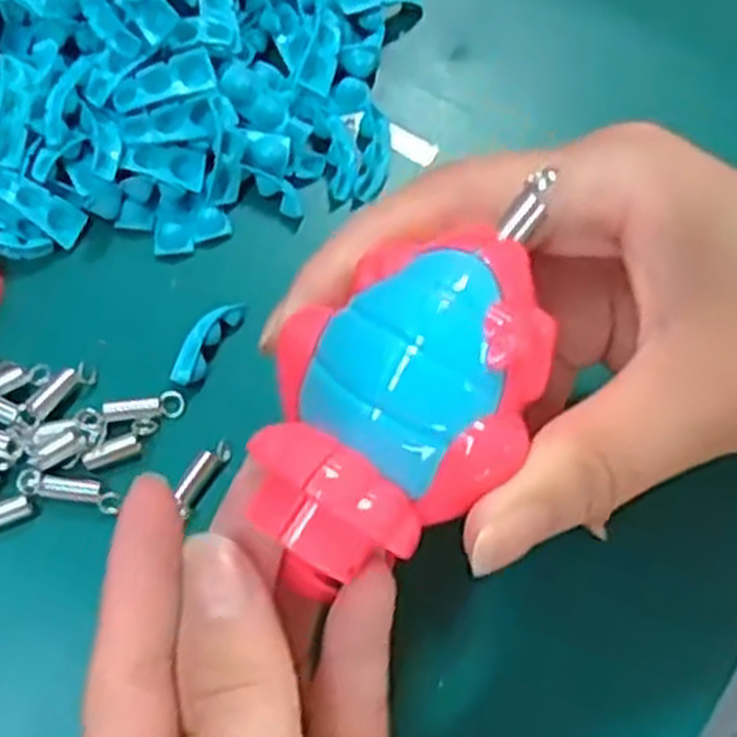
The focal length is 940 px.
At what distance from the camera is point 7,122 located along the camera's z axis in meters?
0.266

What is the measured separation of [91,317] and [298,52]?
0.106m

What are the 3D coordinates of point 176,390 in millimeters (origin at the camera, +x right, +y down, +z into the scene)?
(-54, 6, 264)

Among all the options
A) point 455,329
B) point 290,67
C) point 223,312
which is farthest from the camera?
point 290,67

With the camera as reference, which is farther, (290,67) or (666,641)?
(290,67)

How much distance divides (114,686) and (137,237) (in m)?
0.143

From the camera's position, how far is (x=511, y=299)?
0.560ft

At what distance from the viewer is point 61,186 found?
273 mm

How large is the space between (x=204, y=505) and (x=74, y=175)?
0.104m

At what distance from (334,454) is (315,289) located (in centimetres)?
3.7

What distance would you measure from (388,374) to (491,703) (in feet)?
0.370

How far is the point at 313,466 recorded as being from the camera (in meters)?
0.168

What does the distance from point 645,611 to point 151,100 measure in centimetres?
19.3

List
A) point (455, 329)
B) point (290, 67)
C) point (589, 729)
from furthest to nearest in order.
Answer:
point (290, 67) → point (589, 729) → point (455, 329)

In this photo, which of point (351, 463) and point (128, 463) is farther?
point (128, 463)

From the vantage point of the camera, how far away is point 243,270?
279 millimetres

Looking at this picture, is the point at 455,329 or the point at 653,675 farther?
the point at 653,675

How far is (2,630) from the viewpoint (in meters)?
0.254

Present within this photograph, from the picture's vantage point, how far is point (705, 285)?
193 mm

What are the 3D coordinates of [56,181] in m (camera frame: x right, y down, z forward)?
(-0.091, -0.054, 0.273)

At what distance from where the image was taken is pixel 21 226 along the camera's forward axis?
0.891 feet

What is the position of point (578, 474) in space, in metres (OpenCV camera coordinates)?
(0.037, 0.019, 0.173)

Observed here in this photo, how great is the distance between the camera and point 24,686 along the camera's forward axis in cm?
25.3
